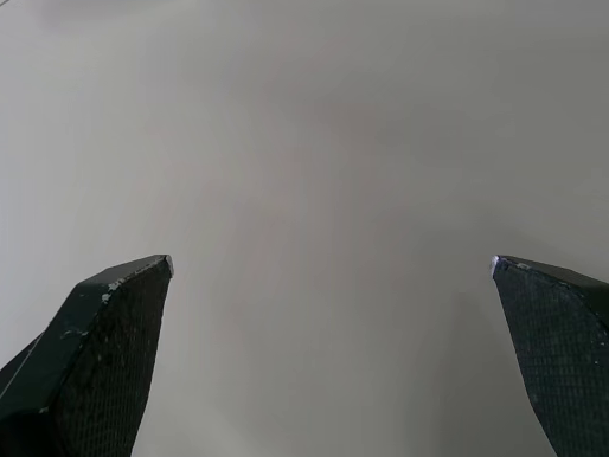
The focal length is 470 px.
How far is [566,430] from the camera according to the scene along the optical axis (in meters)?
0.075

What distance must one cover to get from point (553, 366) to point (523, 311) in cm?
1.4

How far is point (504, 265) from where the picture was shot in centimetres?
10.2

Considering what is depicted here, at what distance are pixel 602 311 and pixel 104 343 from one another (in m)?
0.074

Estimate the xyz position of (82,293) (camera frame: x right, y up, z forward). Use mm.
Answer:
(-35, -10, 71)

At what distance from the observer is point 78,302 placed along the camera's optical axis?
0.069 metres

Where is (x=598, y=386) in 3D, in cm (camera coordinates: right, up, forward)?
(4.3, -2.3, 6.8)

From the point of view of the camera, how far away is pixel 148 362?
86 mm

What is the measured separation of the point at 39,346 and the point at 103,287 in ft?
0.044

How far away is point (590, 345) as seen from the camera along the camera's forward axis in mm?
70

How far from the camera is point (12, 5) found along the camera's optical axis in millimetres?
278

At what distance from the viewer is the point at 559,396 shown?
0.255 feet

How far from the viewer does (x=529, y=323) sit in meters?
0.089

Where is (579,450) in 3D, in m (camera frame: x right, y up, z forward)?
(0.042, -0.034, 0.071)

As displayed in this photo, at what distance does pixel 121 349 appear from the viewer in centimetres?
7.3
